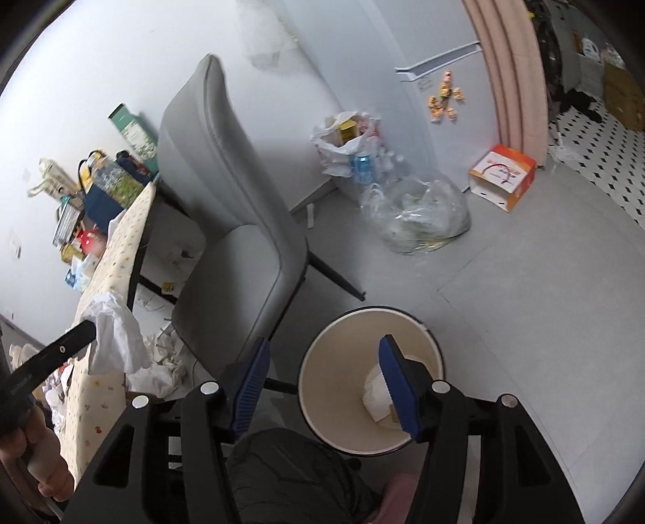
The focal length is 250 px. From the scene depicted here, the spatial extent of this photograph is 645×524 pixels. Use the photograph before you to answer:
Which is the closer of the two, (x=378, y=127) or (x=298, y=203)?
(x=378, y=127)

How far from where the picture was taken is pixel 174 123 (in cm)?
51.0

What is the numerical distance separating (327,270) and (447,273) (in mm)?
422

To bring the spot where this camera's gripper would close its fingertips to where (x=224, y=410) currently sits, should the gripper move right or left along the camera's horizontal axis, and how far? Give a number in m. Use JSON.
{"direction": "left", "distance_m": 0.032}

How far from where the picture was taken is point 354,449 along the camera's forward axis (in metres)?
0.31

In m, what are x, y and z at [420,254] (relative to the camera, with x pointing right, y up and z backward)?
(0.364, 0.080, -0.871)

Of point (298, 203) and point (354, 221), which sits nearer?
point (354, 221)

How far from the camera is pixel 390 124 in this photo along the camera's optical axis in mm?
782

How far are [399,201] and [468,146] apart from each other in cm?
37.8

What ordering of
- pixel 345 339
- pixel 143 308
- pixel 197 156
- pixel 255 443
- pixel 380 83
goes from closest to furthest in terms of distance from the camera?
pixel 255 443
pixel 345 339
pixel 197 156
pixel 380 83
pixel 143 308

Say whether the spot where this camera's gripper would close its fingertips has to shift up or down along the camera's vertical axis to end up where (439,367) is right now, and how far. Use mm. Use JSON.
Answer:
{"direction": "down", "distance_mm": 89}

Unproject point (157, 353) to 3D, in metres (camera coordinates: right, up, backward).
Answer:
(-1.030, -0.477, -1.240)

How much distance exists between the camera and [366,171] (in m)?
0.83

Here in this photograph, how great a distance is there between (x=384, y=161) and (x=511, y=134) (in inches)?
24.21

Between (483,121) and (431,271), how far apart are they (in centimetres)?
64.9

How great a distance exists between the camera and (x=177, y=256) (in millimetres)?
1161

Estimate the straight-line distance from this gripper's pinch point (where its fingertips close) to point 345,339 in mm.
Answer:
345

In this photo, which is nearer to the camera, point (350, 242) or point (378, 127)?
point (378, 127)

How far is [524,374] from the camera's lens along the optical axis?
1.628 ft

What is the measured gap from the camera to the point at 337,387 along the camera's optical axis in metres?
0.48

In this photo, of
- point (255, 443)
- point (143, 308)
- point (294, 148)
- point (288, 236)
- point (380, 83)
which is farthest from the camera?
point (143, 308)

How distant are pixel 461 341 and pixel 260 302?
0.59 m

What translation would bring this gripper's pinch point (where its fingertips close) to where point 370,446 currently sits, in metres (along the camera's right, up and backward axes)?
(0.075, -0.234, -0.193)

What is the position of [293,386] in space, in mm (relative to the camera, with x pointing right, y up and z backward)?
(-87, -330, -690)

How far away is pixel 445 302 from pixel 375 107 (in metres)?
0.75

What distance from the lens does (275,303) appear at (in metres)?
0.52

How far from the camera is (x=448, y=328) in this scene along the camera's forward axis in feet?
2.28
